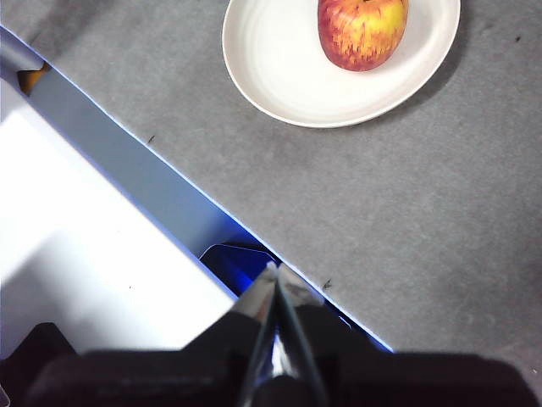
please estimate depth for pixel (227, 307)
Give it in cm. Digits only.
34.5
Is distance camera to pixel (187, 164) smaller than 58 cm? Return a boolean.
True
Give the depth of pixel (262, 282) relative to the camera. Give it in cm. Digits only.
11.5
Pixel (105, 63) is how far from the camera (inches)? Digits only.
16.4
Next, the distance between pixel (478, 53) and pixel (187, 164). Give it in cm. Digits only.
26.6
